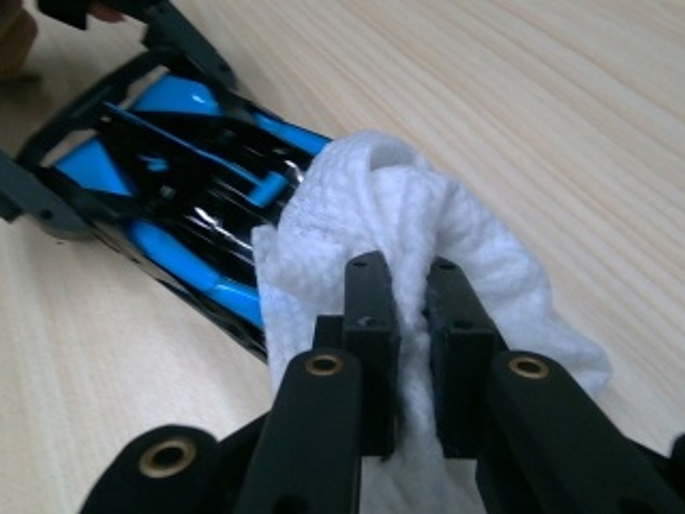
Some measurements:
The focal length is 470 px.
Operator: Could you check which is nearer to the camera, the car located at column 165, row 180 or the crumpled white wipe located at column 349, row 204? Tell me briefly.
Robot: Closer: the crumpled white wipe
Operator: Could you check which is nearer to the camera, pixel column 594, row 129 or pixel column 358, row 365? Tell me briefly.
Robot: Closer: pixel column 358, row 365
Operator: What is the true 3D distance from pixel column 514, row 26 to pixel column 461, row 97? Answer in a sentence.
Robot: I get 5.1 centimetres.
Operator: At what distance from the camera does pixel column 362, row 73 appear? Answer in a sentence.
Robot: It's about 19.7 centimetres away.
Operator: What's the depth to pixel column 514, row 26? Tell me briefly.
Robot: About 20.0 centimetres.
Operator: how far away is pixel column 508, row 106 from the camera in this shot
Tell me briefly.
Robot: About 17.5 centimetres from the camera.
